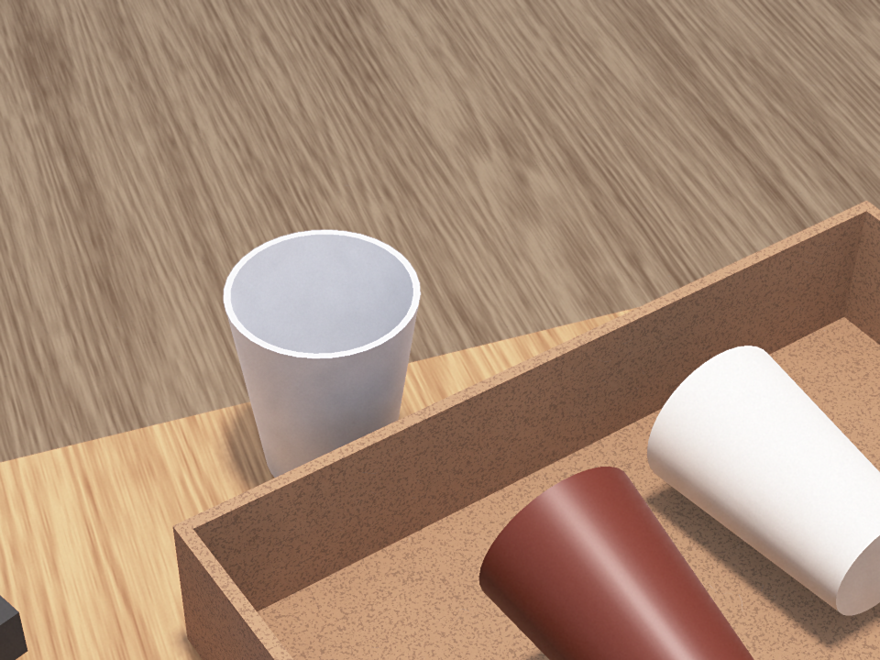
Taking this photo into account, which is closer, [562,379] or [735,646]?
[735,646]

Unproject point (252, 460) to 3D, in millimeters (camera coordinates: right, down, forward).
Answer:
(-92, 64, 895)

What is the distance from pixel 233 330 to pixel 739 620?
0.26 metres

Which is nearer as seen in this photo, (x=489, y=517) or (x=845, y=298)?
(x=489, y=517)

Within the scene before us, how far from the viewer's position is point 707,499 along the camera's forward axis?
0.83 meters

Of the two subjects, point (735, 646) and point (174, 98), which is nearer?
point (735, 646)

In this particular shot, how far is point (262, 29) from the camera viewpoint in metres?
2.60

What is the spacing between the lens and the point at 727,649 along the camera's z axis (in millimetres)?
686

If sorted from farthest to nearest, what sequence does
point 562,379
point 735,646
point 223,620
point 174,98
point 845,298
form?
1. point 174,98
2. point 845,298
3. point 562,379
4. point 223,620
5. point 735,646

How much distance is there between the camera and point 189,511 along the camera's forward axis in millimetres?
870

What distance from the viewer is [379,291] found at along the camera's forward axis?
869 mm

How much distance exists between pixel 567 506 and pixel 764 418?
14.1 centimetres

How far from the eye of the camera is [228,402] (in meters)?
2.03

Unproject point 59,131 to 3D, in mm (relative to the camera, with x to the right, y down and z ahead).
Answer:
(-503, -262, 2407)

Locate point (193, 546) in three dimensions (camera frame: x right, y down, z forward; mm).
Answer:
(-102, 90, 754)

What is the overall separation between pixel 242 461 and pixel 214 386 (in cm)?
116.5

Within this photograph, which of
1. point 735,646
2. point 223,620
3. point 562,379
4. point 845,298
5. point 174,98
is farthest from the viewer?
point 174,98

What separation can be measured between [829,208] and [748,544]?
151.0 centimetres

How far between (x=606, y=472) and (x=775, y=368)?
14.8 centimetres

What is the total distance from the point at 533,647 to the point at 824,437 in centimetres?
15.9

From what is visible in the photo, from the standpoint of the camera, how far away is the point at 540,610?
2.324 feet

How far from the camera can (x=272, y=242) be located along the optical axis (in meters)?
0.86

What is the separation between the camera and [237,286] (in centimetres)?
84.1
